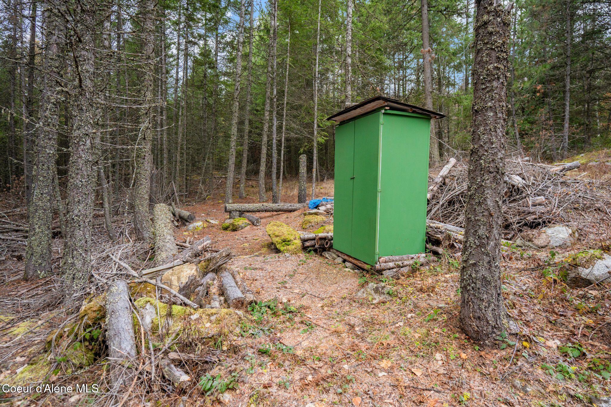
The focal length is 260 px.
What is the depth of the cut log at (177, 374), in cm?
204.9
